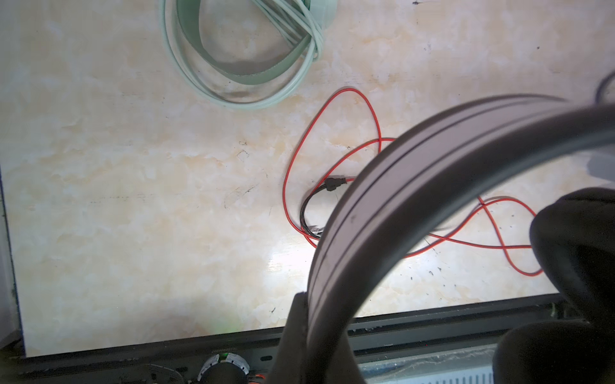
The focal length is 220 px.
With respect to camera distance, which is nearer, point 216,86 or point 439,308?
point 216,86

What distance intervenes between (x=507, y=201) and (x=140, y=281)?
1.745ft

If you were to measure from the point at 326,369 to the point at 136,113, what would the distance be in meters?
0.332

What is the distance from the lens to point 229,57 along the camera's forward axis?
27.5cm

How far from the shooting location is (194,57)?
0.891 feet

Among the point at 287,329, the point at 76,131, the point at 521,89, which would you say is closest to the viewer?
the point at 287,329

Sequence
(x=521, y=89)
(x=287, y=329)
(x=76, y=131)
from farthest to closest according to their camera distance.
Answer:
1. (x=521, y=89)
2. (x=76, y=131)
3. (x=287, y=329)

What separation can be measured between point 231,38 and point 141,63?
0.114m

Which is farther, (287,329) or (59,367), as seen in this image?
(59,367)

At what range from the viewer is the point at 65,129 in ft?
0.862

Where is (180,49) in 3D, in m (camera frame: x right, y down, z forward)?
(-0.164, -0.157, 0.270)

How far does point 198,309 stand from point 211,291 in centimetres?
3.0

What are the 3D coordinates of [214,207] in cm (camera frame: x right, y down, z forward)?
(-12.7, 3.0, 28.5)

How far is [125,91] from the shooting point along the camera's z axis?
10.50 inches

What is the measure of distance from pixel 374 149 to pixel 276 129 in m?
0.138

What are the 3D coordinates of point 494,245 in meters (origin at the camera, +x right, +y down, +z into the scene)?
(0.279, 0.090, 0.328)

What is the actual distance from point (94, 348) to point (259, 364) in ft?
0.710

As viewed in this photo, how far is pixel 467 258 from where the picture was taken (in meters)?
0.325

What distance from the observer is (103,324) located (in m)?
0.281

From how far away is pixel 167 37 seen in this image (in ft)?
0.867

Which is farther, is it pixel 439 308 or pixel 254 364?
pixel 439 308

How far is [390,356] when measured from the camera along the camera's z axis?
0.319 meters

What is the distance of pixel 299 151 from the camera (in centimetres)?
29.1
